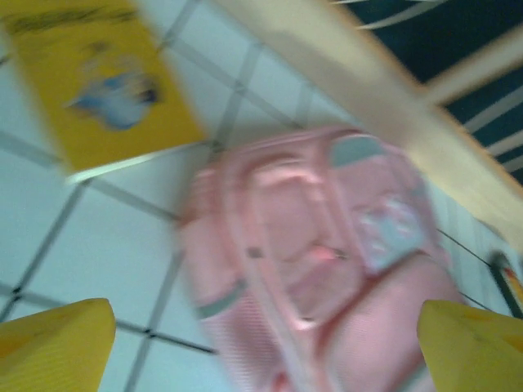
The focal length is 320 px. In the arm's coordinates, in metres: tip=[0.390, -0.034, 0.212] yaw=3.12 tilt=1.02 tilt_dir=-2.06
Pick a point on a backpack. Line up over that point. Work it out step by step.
Backpack: pixel (327, 261)
Going straight down, the gripper lands at: (104, 326)
Gap right in the image ≈ 0.196 m
Gap up in the image ≈ 0.067 m
Image right, in the arm's axes = (cos(yaw), sin(yaw)) = (cos(3.12), sin(3.12)) = (-1.000, 0.022)
Image up, in the arm's axes = (-sin(yaw), cos(yaw)) = (-0.022, -1.000)
Move = gap right × image right + gap up × image up = 0.196 × (-1.000, 0.022) + 0.067 × (-0.022, -1.000) = (-0.197, -0.063) m
Goal = tip + move = (0.390, -0.034) + (-0.197, -0.063) = (0.193, -0.097) m
Distance to move = √((-0.197)² + (-0.063)²) = 0.207 m
Lined up to begin with (within 0.02 m)? 0.207 ≥ 0.02, so no
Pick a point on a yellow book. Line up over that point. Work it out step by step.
Yellow book: pixel (106, 82)
Going straight down, the gripper lands at: (104, 326)
Gap right in the image ≈ -0.041 m
Gap up in the image ≈ 0.209 m
Image right, in the arm's axes = (cos(yaw), sin(yaw)) = (cos(3.12), sin(3.12)) = (-1.000, 0.022)
Image up, in the arm's axes = (-sin(yaw), cos(yaw)) = (-0.022, -1.000)
Move = gap right × image right + gap up × image up = -0.041 × (-1.000, 0.022) + 0.209 × (-0.022, -1.000) = (0.036, -0.210) m
Goal = tip + move = (0.390, -0.034) + (0.036, -0.210) = (0.426, -0.244) m
Distance to move = √(0.036² + (-0.210)²) = 0.213 m
Lined up to begin with (within 0.02 m)? 0.213 ≥ 0.02, so no
